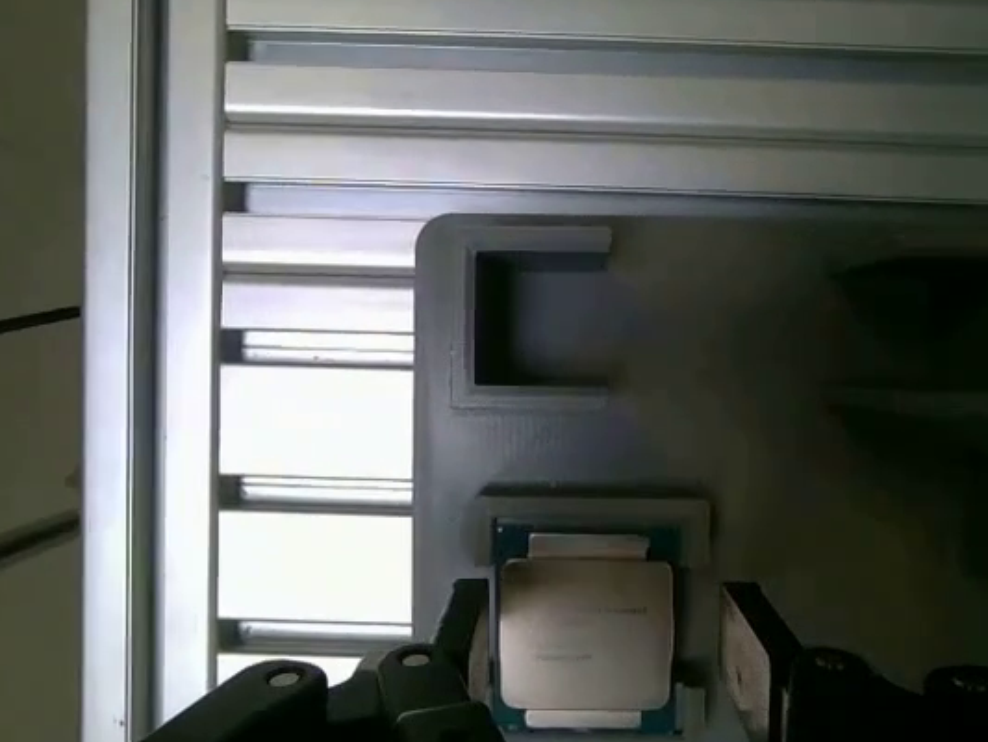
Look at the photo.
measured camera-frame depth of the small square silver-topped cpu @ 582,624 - 17.8 cm
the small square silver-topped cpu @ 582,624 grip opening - 4.3 cm
